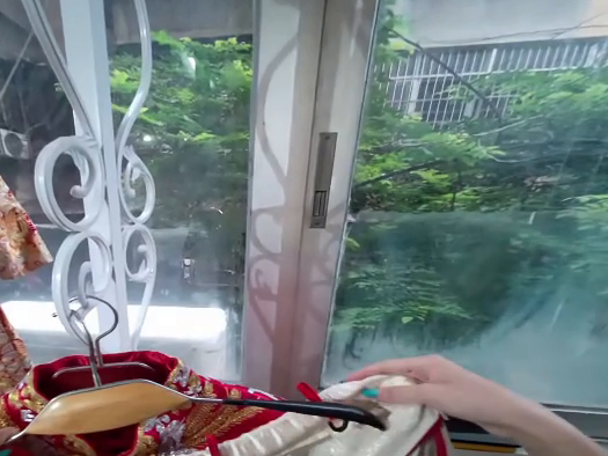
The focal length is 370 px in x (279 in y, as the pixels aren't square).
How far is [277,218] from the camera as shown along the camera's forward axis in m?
0.638

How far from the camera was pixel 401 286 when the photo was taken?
8.560 feet

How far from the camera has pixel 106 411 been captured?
22.1 centimetres

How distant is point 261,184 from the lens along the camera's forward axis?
63.2 cm

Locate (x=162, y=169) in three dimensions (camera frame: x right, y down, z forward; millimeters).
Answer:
(-1293, -723, 3417)

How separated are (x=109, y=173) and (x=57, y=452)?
34.0cm

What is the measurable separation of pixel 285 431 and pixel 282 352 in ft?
1.286

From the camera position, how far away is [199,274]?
2.148ft

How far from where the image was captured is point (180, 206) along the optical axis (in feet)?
14.057

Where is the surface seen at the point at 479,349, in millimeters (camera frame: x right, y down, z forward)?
(319, 306, 761)

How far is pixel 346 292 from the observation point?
250.7 cm

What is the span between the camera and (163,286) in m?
0.663

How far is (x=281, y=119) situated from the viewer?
2.025 feet

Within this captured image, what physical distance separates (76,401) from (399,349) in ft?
2.072

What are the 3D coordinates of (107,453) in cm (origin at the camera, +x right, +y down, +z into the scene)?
(-16.8, 26.4, 25.3)

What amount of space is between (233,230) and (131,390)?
44.7cm

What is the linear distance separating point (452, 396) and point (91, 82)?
1.424 ft
